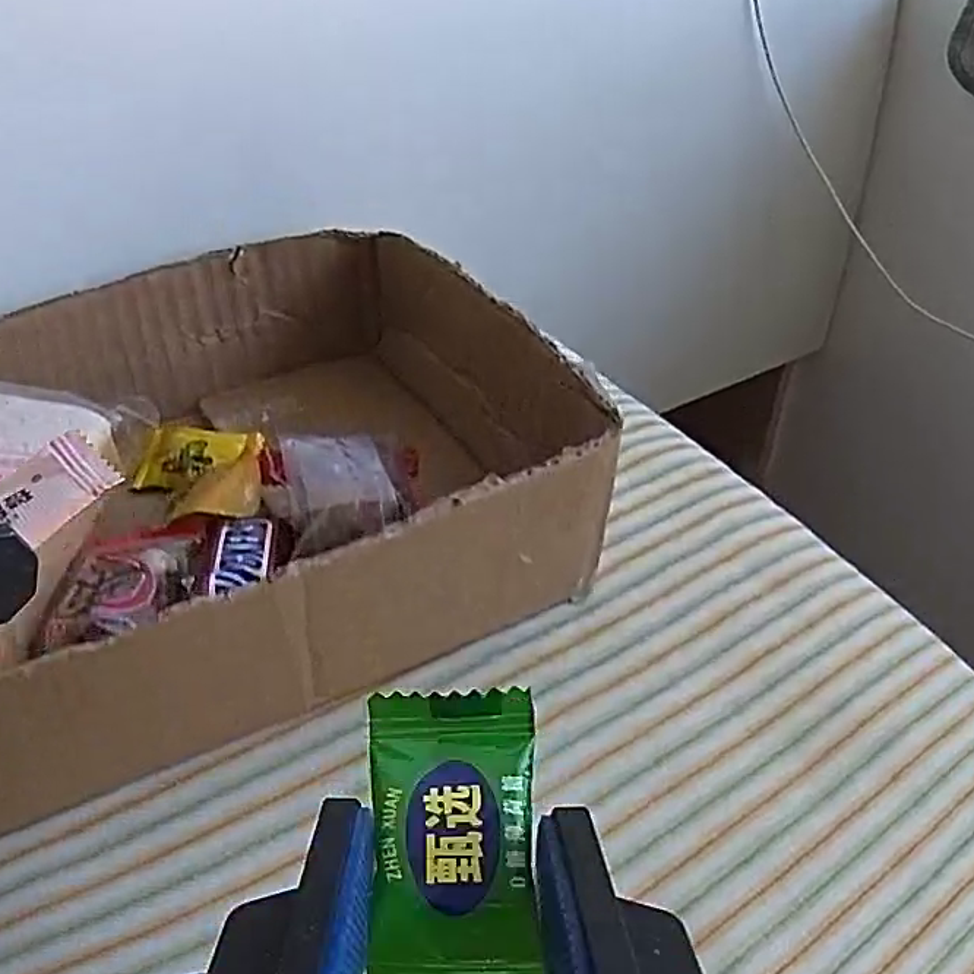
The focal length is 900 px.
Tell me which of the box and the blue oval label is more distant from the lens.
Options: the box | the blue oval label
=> the box
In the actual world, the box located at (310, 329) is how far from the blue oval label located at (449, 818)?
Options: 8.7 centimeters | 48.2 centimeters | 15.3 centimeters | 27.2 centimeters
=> 27.2 centimeters
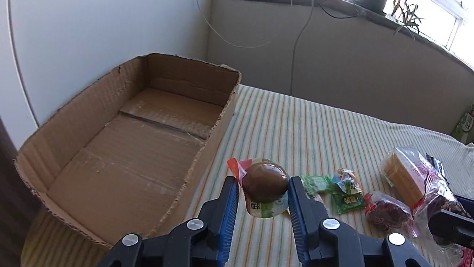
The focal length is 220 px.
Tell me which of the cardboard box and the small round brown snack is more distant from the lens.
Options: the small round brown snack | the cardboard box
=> the cardboard box
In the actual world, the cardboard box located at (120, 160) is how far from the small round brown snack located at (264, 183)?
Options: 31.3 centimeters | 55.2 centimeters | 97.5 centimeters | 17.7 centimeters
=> 17.7 centimeters
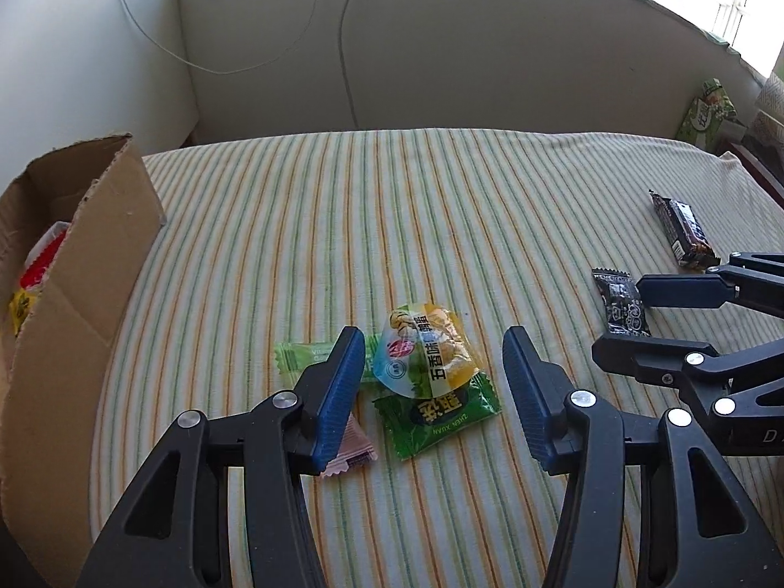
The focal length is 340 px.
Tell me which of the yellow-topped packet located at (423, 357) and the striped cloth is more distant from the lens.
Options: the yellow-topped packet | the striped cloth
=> the striped cloth
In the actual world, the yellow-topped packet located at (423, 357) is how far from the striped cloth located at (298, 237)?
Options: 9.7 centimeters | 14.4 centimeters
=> 9.7 centimeters
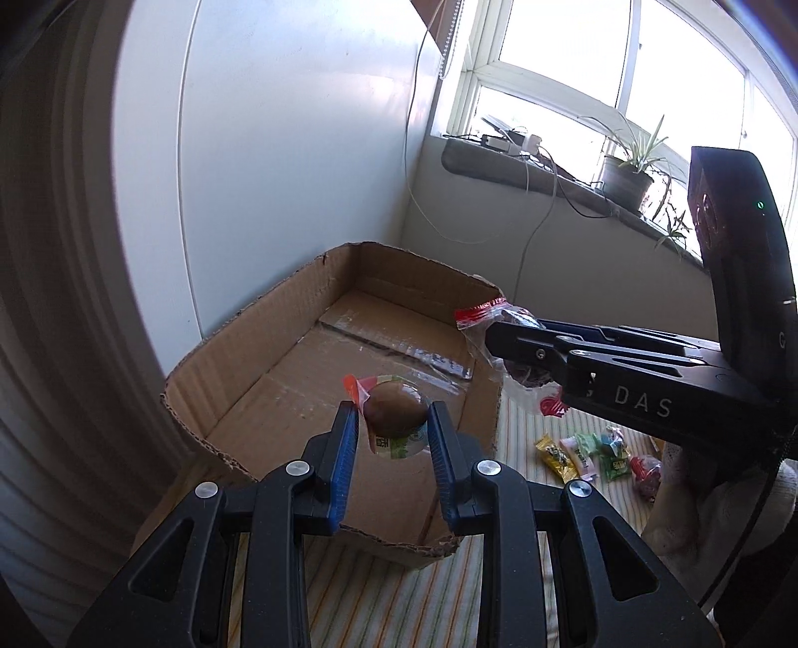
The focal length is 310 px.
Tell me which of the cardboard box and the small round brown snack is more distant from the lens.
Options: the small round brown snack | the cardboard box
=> the cardboard box
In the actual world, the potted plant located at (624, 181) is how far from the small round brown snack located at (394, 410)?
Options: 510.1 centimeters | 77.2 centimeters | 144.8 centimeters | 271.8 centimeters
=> 77.2 centimeters
